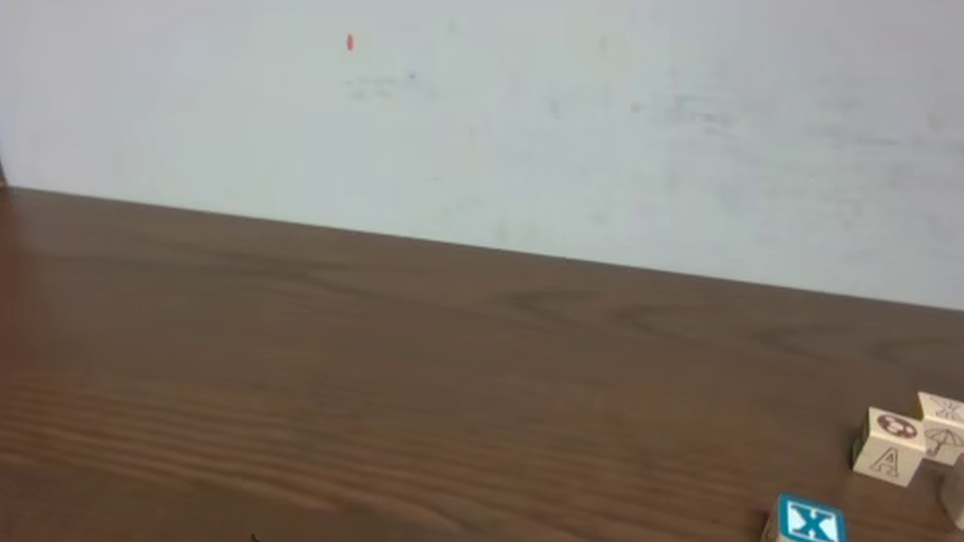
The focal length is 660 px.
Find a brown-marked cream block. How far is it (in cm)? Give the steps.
Position in the image: (890, 447)
Edges: (879, 479), (899, 417)
Apparent size = √((899 - 879)² + (479 - 417)²) = 65 px
True size ≈ 3.8 cm
Depth = focal length · true size / apparent size = 660 · 3.8 / 65 = 38.6 cm
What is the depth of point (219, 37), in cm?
55.6
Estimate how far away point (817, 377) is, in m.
0.474
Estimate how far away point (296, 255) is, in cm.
56.9
